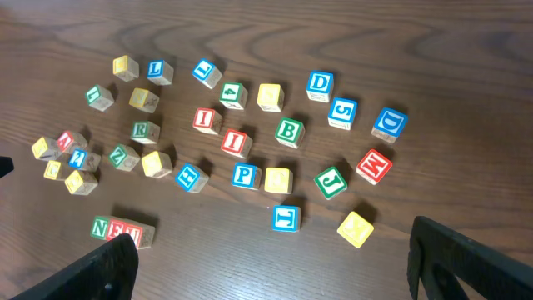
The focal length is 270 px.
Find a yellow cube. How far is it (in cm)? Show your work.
Location: (279, 178)
Edges: (265, 179), (292, 181)
Size in pixels = sqrt((292 - 265)^2 + (181 - 179)^2) = 27 px
True size ≈ 3.5 cm
Depth = focal length * true size / size in pixels = 270 * 3.5 / 27 = 35.0 cm
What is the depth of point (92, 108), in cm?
50.6
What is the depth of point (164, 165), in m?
0.406
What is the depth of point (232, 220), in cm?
38.0
